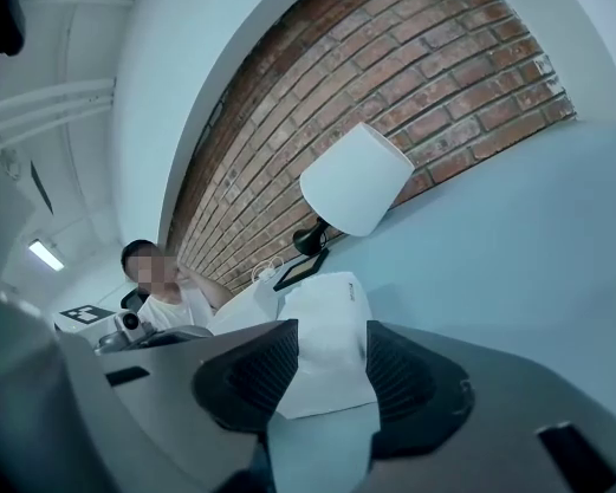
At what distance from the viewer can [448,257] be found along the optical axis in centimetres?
17.5

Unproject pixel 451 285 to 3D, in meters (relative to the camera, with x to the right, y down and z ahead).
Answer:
(0.142, 0.041, 0.145)

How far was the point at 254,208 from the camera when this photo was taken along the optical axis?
0.717 metres

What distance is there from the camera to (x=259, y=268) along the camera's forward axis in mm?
904

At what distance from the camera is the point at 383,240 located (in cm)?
32.8

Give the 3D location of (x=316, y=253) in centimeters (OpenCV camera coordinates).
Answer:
(2.4, 2.1, 51.9)

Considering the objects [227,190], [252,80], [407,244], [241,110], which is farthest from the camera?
[227,190]

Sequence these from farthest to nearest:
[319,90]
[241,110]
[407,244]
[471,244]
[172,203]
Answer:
[172,203] → [241,110] → [319,90] → [407,244] → [471,244]

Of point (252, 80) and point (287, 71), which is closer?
point (287, 71)

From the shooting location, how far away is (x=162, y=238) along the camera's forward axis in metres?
1.284

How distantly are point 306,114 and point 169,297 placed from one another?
0.951 m

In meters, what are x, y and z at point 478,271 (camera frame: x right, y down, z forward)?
(0.165, 0.027, 0.130)

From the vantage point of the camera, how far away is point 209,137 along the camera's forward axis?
0.657 m

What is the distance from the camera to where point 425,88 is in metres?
0.271

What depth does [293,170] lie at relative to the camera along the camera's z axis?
1.802ft

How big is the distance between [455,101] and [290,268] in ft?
2.087

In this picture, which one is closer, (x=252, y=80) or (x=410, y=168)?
(x=410, y=168)

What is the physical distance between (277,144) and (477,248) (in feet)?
1.919

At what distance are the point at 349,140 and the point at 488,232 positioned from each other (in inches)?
10.33

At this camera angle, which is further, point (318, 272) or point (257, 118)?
point (257, 118)

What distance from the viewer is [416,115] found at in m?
0.313

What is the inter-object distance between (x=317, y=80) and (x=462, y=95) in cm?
37.2

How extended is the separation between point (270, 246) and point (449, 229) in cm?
68.0
